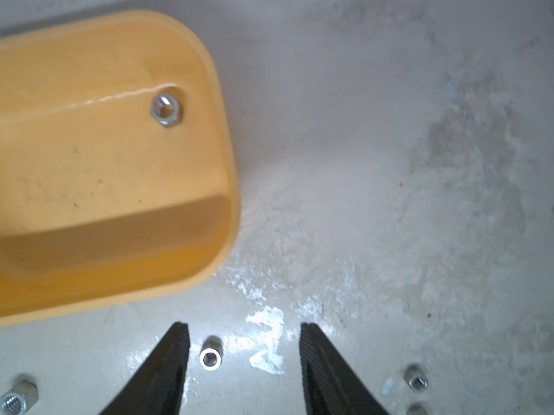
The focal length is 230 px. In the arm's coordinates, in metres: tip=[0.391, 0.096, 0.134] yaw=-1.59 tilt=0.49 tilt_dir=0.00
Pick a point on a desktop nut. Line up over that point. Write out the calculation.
Desktop nut: at (211, 357)
Going straight down, the gripper lands at: (247, 268)
Gap right in the picture: about -0.033 m
Gap up in the picture: about -0.079 m
Picture right, in the arm's axes = (cos(yaw), sin(yaw)) = (cos(-1.59), sin(-1.59)) = (-0.019, -1.000)
Picture up, in the arm's axes = (-sin(yaw), cos(yaw)) = (1.000, -0.019)
Move = gap right * picture right + gap up * picture up = -0.033 * (-0.019, -1.000) + (-0.079) * (1.000, -0.019) = (-0.078, 0.035) m
Target = tip + move = (0.391, 0.096) + (-0.078, 0.035) = (0.313, 0.131) m
Distance to move = sqrt((-0.078)^2 + 0.035^2) = 0.085 m
Already lined up (within 0.02 m)? 0.085 >= 0.02, so no
